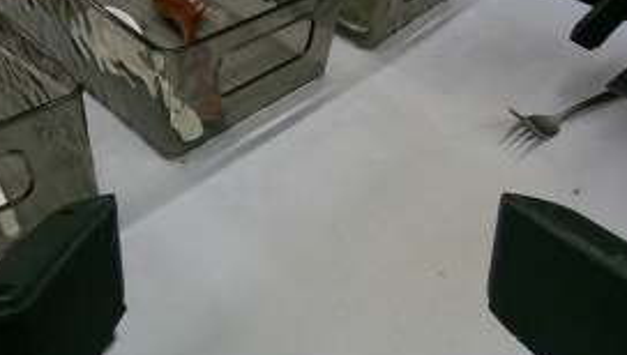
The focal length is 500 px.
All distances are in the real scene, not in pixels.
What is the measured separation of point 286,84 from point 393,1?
0.117 m

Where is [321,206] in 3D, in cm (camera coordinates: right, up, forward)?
(0.4, -1.7, 29.1)

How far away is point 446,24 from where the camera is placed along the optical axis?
0.466 metres

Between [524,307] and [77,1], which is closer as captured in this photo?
[524,307]

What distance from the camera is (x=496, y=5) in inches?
20.02

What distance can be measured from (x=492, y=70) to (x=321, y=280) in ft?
0.855

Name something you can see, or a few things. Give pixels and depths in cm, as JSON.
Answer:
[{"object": "fork", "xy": [547, 118], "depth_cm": 38.4}]

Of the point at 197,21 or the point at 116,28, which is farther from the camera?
the point at 197,21

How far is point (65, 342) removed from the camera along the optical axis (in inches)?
2.80

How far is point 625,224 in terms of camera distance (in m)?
0.326

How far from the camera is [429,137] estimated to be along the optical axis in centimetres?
35.1

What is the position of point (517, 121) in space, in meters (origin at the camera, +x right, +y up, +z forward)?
(0.148, 0.041, 0.383)

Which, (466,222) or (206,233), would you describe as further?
(466,222)

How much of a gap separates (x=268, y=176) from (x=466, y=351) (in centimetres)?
14.2

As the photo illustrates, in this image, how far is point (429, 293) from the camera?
0.864 feet

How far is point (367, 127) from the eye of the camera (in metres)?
0.346

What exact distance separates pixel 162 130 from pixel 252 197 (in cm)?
6.4

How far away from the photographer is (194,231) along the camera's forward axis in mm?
262
